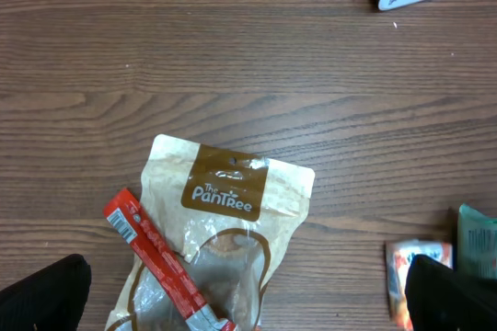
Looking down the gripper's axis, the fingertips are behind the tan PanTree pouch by 0.15m.
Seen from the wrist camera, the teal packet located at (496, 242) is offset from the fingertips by 0.22m right.
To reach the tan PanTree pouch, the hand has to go left.
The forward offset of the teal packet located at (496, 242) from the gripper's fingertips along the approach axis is 0.13m.
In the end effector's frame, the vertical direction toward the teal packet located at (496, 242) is down.
